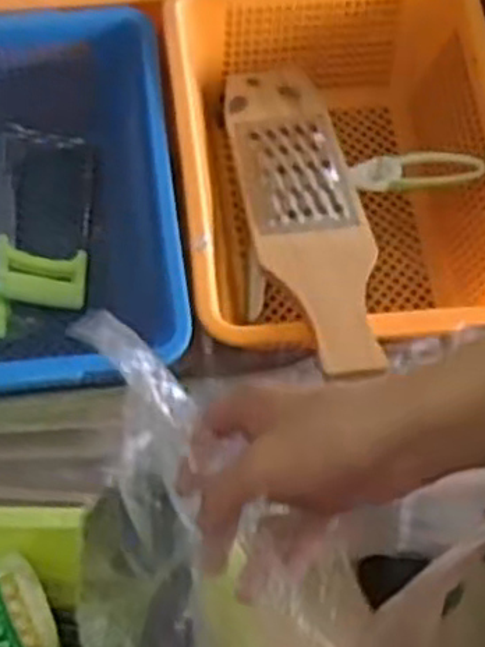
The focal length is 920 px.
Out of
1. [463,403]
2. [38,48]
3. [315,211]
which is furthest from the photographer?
[38,48]

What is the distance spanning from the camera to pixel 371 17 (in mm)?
915

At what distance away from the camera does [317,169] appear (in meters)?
0.81

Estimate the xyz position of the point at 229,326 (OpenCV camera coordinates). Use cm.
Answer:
(-1.1, 0.3, 70.9)

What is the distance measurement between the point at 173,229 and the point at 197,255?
29 millimetres

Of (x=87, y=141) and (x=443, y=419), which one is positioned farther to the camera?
(x=87, y=141)

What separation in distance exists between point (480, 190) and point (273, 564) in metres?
0.48

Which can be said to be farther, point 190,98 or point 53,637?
point 53,637

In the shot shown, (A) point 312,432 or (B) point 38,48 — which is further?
(B) point 38,48

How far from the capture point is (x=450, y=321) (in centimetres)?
72.5

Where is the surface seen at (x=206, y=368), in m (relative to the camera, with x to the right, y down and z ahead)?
(-0.033, 0.042, 0.836)

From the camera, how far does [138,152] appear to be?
86.4 centimetres

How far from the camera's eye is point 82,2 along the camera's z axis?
86.4 cm

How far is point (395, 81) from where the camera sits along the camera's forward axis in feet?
3.13

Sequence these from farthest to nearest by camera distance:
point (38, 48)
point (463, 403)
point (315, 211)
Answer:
point (38, 48) → point (315, 211) → point (463, 403)

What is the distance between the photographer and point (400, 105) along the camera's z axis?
0.97 meters

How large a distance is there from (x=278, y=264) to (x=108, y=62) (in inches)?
11.03

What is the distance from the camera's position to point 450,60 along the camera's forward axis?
3.041 ft

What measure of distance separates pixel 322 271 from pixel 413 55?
1.013ft

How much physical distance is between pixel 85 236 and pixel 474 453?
1.750 ft

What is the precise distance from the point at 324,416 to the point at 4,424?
47.5cm

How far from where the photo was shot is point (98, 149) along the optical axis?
900 millimetres

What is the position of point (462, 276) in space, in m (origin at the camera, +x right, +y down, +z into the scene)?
(0.200, -0.042, 0.867)
